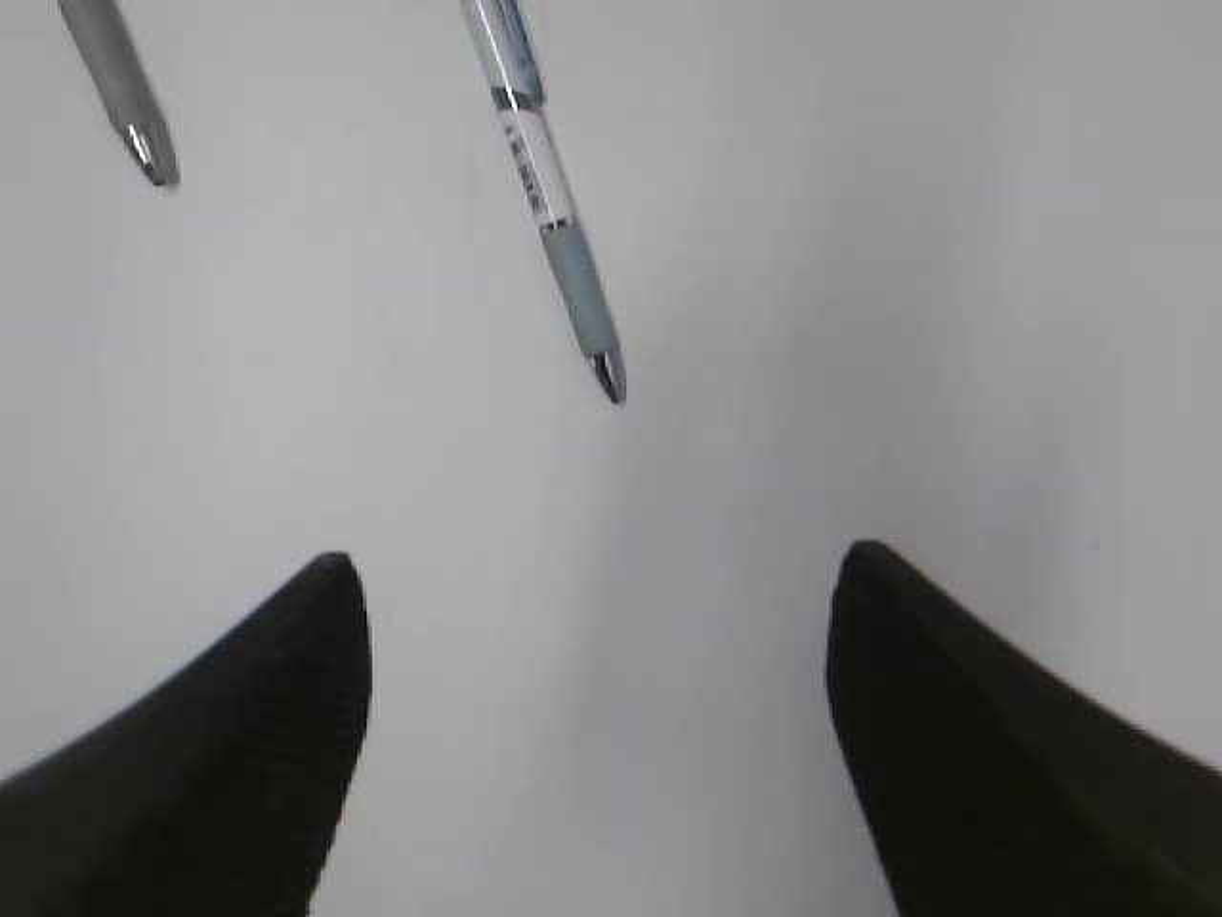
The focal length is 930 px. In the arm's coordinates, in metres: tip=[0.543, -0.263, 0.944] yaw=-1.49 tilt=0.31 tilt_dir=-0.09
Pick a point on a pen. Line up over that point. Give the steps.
Pen: pixel (111, 67)
Where the gripper would land: (566, 443)
Gap right in the picture ≈ -0.120 m
Gap up in the picture ≈ 0.103 m
Picture right, in the arm's axes = (cos(yaw), sin(yaw)) = (cos(-1.49), sin(-1.49)) = (0.081, -0.997)
Picture up, in the arm's axes = (-sin(yaw), cos(yaw)) = (0.997, 0.081)
Move = gap right × picture right + gap up × picture up = -0.120 × (0.081, -0.997) + 0.103 × (0.997, 0.081) = (0.093, 0.128) m
Target = tip + move = (0.543, -0.263) + (0.093, 0.128) = (0.636, -0.135) m
Length of the move = √(0.093² + 0.128²) = 0.158 m
Lined up before the move (within 0.02 m)? 0.158 ≥ 0.02, so no
